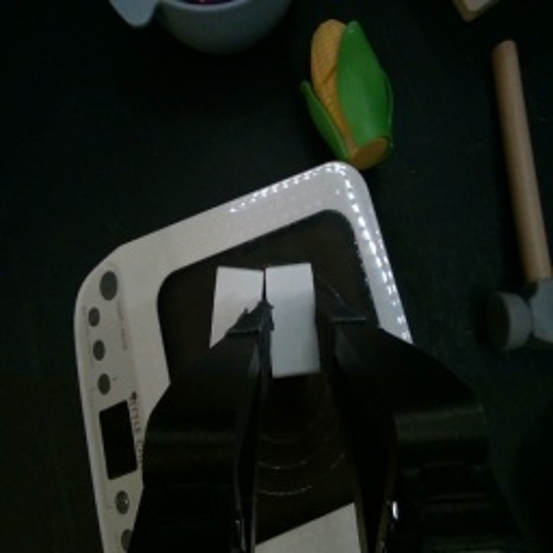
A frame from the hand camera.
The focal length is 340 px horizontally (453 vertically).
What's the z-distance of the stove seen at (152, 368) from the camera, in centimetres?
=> 17.7
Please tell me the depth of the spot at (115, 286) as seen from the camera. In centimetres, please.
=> 18.3
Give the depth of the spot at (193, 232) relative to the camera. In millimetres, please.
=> 187
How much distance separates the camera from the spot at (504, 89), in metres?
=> 0.212
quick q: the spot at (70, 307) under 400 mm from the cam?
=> Yes.
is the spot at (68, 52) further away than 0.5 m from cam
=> No.
